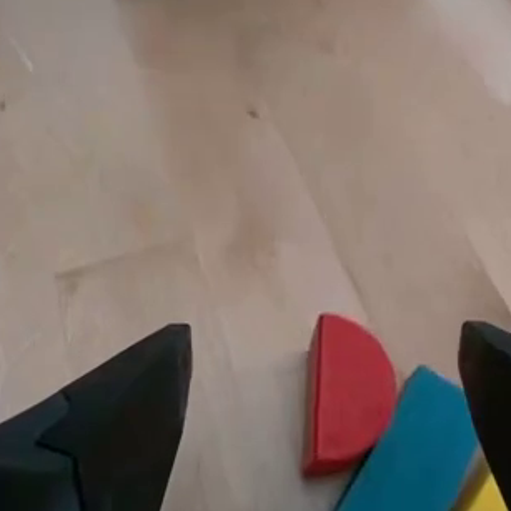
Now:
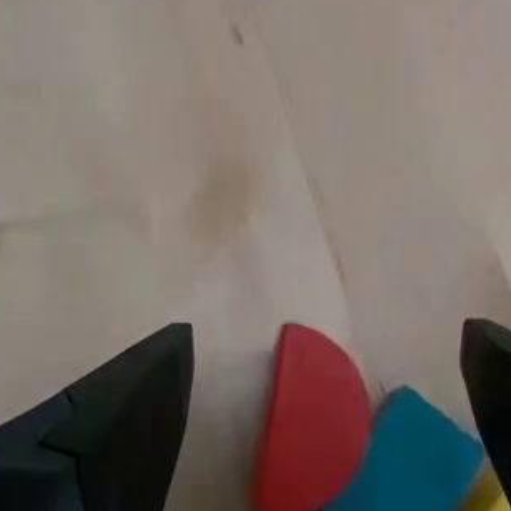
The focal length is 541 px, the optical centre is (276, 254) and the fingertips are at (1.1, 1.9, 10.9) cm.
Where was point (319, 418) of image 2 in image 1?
[355, 379]
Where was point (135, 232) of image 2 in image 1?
[183, 265]
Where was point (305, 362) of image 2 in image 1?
[341, 342]
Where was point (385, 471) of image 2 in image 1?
[411, 429]
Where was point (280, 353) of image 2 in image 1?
[319, 337]
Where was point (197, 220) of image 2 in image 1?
[232, 253]
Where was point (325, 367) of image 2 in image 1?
[356, 345]
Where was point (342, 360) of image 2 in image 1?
[369, 339]
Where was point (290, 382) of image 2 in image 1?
[330, 357]
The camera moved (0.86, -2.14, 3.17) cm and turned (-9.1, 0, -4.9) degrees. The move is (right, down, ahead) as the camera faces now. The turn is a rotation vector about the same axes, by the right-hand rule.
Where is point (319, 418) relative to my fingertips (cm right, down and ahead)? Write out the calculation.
Same point in image 1: (355, 379)
Lens distortion: small
Without the rotation = (355, 379) rotated by (9.1, 0, 4.9) degrees = (346, 297)
Shift in y = 297 − 418 = -121 px
Pixels from centre = 297 − 254 = 43 px
Depth = (focal length × move down − pixels from centre × move ahead) / shift = (541 × (-2.14) − 43 × 3.17) / (-121) = (-1157.74 − 136.31) / (-121) = -1294.05 / (-121) = 10.7 cm
Right of the camera = (x − centre x) × depth / focal length = (319 − 276) × 10.7 / 541 = 0.9 cm
Down from the camera = (y − centre y) × depth / focal length = (418 − 254) × 10.7 / 541 = 3.2 cm
Offset = (right, down, depth) − fingertips = (0.9, 3.2, 10.7) − (1.1, 1.9, 10.9) = (-0.2, 1.3, -0.2) cm
Would closing now pinch that exact spot? maybe
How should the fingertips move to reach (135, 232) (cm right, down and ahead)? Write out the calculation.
Same point in image 1: (183, 265)
Lens distortion: small
Without the rotation = (183, 265) rotated by (9.1, 0, 4.9) degrees = (185, 171)
Shift in y = 171 − 232 = -61 px
Pixels from centre = 171 − 254 = -83 px
Depth = (focal length × move down − pixels from centre × move ahead) / shift = (541 × (-2.14) − (-83) × 3.17) / (-61) = (-1157.74 − (-263.11)) / (-61) = -894.63 / (-61) = 14.7 cm
Right of the camera = (x − centre x) × depth / focal length = (135 − 276) × 14.7 / 541 = -3.8 cm
Down from the camera = (y − centre y) × depth / focal length = (232 − 254) × 14.7 / 541 = -0.6 cm
Offset = (right, down, depth) − fingertips = (-3.8, -0.6, 14.7) − (1.1, 1.9, 10.9) = (-4.9, -2.5, 3.8) cm
Would closing now pinch that exact spot? no
